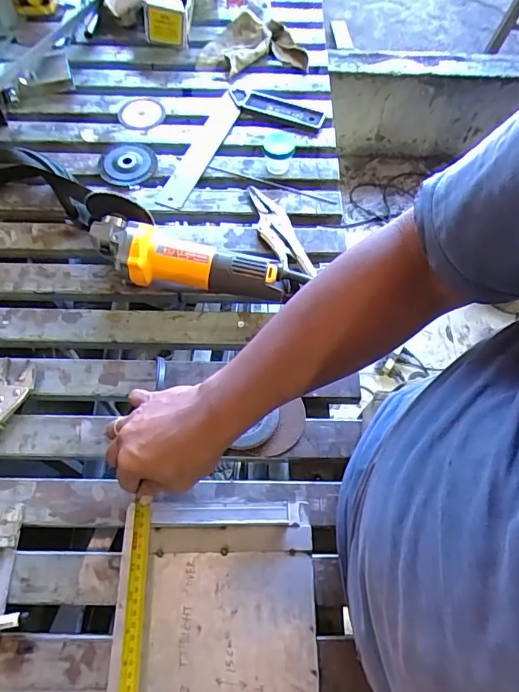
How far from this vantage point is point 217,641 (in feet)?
1.492

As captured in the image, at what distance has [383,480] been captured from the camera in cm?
33.0

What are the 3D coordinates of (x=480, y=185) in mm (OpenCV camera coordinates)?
(147, -107, 307)

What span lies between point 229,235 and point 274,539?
43.3 centimetres

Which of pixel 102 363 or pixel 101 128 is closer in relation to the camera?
pixel 102 363

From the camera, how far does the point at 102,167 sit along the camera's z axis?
742 mm

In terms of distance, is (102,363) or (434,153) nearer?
(102,363)

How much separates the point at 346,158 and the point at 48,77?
1396mm

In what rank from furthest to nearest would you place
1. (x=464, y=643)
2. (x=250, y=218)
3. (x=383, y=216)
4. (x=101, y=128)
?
1. (x=383, y=216)
2. (x=101, y=128)
3. (x=250, y=218)
4. (x=464, y=643)

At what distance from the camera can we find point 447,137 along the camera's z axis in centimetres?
182.1

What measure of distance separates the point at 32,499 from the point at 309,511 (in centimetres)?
31.0

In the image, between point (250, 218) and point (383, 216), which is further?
point (383, 216)

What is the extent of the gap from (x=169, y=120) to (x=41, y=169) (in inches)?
10.35

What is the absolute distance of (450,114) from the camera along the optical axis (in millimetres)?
1726

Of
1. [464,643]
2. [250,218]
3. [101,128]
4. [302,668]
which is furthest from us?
[101,128]

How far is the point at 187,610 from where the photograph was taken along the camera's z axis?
467 mm

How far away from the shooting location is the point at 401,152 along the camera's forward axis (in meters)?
1.945

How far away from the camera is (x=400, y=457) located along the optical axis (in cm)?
32.6

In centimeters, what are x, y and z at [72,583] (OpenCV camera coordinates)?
(-19.4, 24.7, 47.8)

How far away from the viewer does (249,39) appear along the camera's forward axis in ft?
2.884

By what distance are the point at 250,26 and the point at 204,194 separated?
41.9 centimetres

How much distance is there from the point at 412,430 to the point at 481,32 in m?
2.094

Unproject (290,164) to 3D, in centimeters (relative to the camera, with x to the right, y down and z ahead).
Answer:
(5.1, -29.8, 75.7)
